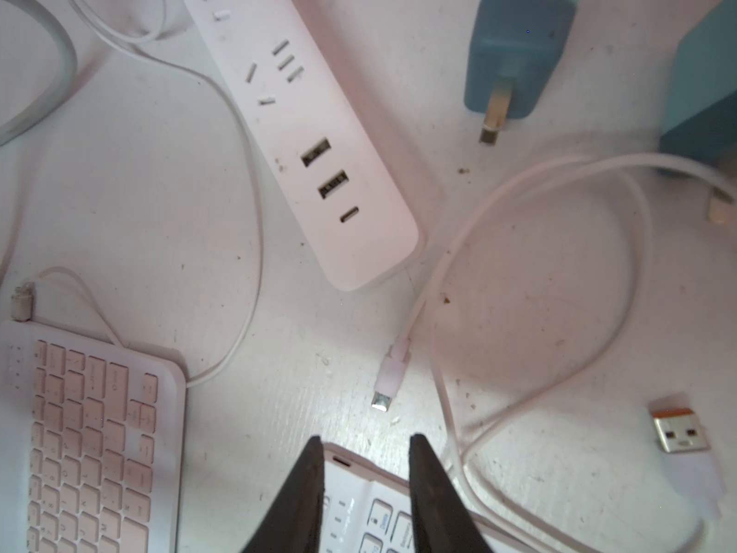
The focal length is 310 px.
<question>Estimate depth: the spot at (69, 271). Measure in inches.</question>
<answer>7.6 in</answer>
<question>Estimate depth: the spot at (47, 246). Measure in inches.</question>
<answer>7.7 in</answer>
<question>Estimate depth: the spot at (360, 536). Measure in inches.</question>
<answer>5.7 in</answer>
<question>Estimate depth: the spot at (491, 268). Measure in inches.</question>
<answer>5.2 in</answer>
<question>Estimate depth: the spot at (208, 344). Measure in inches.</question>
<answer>6.6 in</answer>
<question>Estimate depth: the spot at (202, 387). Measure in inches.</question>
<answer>6.7 in</answer>
